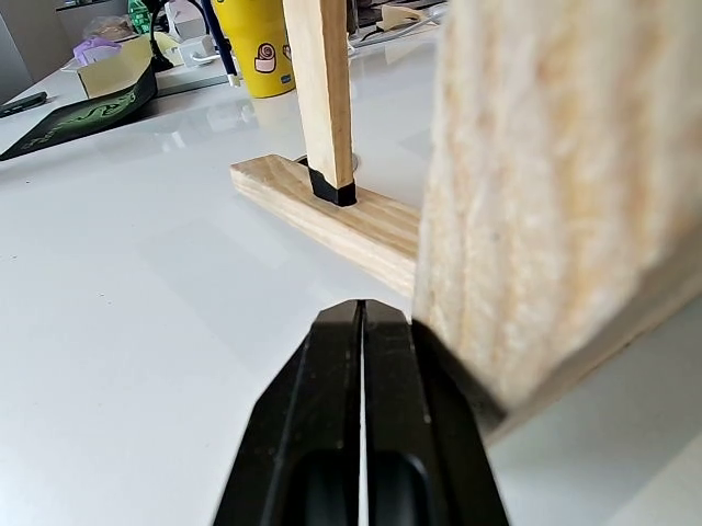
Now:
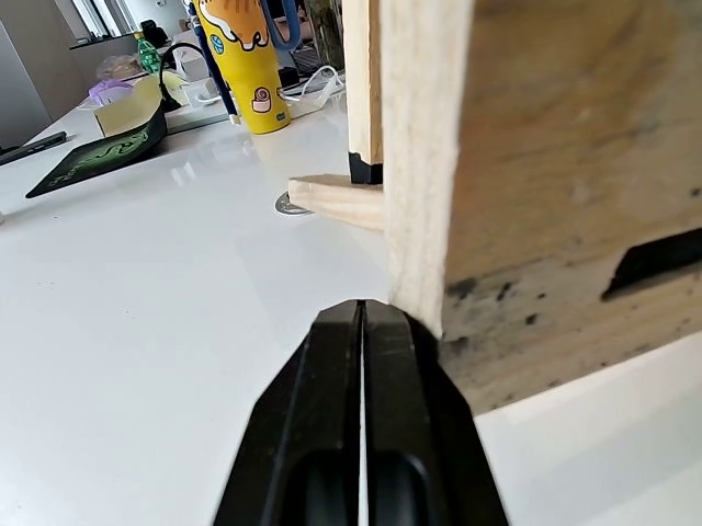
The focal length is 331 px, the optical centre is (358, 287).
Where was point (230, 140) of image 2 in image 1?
[228, 105]
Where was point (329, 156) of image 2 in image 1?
hidden
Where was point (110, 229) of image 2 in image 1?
[88, 198]
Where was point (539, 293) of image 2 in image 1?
out of view
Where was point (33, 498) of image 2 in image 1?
out of view
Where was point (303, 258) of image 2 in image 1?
[321, 240]
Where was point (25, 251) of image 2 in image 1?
out of view
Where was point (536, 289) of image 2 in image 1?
out of view
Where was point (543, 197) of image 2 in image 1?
out of view
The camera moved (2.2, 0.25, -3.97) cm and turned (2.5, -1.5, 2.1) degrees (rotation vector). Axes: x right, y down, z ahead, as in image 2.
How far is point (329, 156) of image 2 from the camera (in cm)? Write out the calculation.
In image 1: hidden, so can't triangulate
Depth by eye ~ 37.9 cm
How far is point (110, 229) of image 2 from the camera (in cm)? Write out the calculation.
In image 1: (88, 198)
Lens distortion: small
Without the rotation = (88, 198) rotated by (-2.5, 1.5, -2.1) degrees = (102, 224)
Disparity in x = 102 - 110 = -8 px, too small to triangulate
Depth by eye ~ 34.5 cm
